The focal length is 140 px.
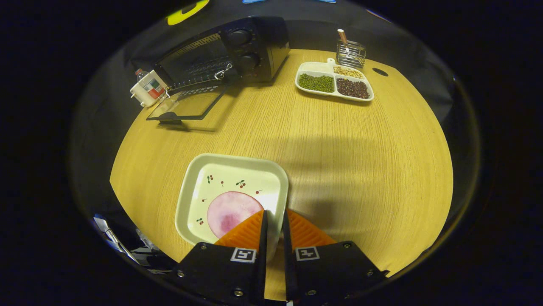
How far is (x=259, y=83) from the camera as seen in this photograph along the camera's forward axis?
26.1cm

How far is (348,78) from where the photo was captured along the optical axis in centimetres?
20.1

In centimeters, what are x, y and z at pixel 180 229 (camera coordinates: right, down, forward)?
(-13.0, 11.7, 12.9)

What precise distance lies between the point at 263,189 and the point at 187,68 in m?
0.461

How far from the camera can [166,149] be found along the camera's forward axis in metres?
0.228

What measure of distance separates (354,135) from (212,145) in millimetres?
216

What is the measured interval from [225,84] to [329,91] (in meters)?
0.196

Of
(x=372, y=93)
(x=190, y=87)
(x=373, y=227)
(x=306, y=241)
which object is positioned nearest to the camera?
(x=306, y=241)

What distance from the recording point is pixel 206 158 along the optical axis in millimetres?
178

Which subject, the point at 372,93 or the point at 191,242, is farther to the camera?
the point at 372,93

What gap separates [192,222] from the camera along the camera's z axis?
146 mm

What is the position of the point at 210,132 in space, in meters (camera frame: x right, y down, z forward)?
(-0.112, -0.047, 0.219)

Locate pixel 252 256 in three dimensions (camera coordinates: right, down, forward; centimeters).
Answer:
(-1.2, 6.8, 5.9)

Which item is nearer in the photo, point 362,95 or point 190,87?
point 362,95

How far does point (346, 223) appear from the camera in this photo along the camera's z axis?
0.118 m

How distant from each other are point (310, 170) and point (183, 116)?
0.747 feet

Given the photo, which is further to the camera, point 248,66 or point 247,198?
point 248,66

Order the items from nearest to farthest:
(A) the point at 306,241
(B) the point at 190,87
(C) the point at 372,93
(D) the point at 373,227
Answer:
(A) the point at 306,241
(D) the point at 373,227
(C) the point at 372,93
(B) the point at 190,87

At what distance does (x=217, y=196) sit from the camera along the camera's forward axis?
15.6 cm

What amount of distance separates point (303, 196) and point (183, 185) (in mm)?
163

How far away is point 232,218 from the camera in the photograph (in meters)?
0.139

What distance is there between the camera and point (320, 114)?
189 mm

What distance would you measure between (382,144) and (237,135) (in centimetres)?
21.9
